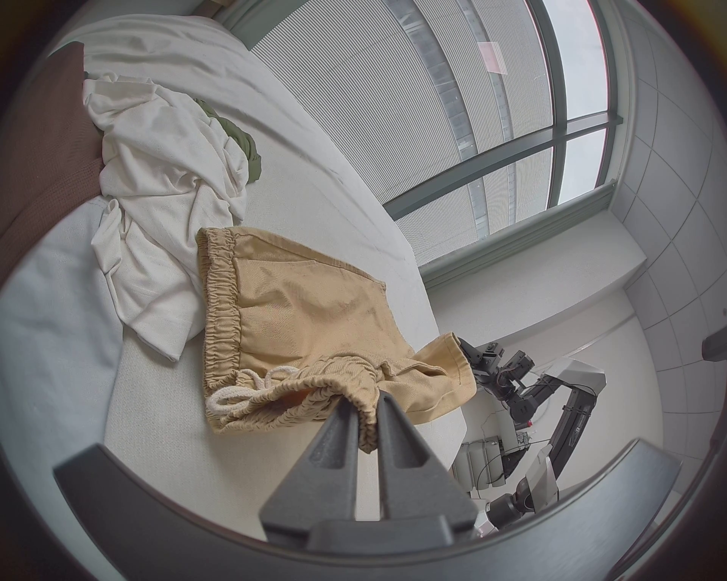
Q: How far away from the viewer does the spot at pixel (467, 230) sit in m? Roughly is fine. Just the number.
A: 1.64
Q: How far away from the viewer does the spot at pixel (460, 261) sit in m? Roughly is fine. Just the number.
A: 1.77
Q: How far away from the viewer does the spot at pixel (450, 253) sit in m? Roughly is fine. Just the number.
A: 1.78
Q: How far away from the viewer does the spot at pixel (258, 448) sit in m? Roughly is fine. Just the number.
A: 0.13
